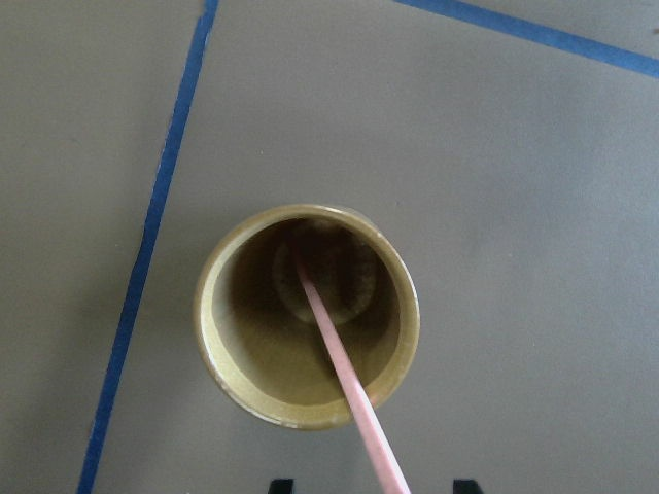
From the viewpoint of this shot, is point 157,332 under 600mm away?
yes
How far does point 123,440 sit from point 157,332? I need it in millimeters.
78mm
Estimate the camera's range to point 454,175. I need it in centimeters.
29.3cm
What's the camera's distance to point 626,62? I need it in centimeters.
28.2cm
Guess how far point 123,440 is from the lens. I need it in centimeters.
31.7cm
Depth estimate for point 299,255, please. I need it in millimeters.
290mm
